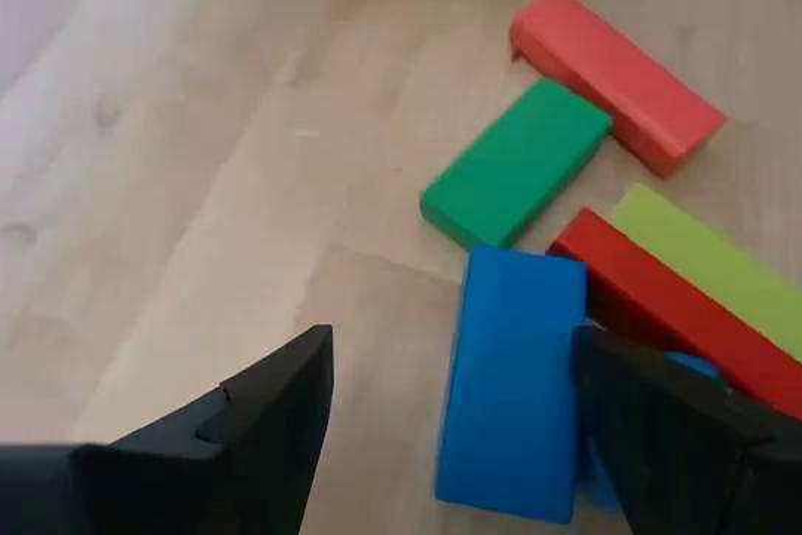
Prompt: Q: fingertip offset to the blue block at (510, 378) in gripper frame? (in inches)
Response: 0.6 inches right / 0.2 inches down / 0.0 inches forward

